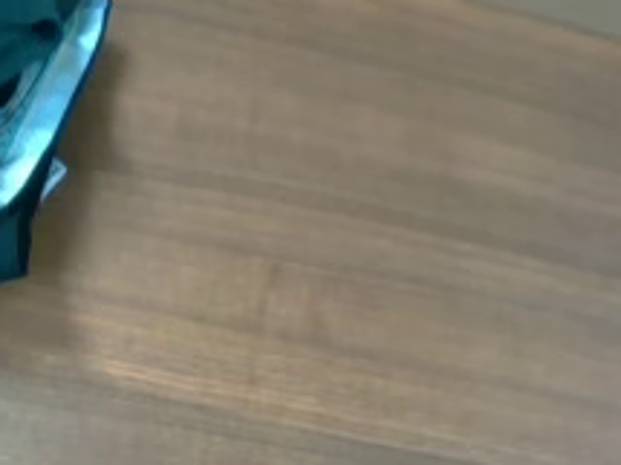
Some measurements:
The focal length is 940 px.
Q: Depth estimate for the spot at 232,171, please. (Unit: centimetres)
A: 61.5
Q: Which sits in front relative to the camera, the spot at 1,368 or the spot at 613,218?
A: spot at 1,368
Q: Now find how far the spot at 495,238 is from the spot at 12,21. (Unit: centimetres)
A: 35.0
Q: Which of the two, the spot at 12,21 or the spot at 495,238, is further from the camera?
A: spot at 495,238
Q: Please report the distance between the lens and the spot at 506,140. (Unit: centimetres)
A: 70.3
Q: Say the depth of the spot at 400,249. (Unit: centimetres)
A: 62.5
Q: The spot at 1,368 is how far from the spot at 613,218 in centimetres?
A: 43.7
